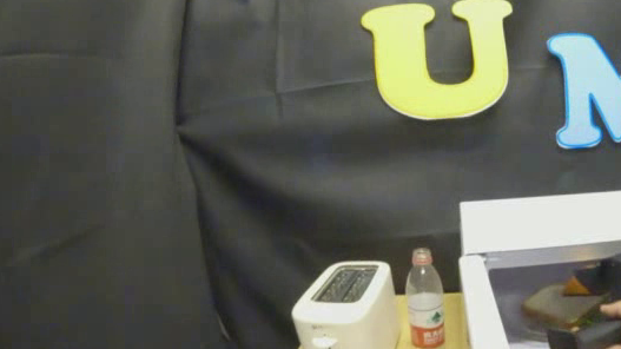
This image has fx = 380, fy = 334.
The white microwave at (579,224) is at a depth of 0.472 m.
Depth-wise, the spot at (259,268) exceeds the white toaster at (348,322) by 0.477 m.
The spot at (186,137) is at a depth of 0.998 m.
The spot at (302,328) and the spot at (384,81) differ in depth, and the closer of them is the spot at (302,328).
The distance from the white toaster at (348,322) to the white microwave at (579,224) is 0.402 m.
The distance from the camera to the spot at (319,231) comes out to 0.909 m.
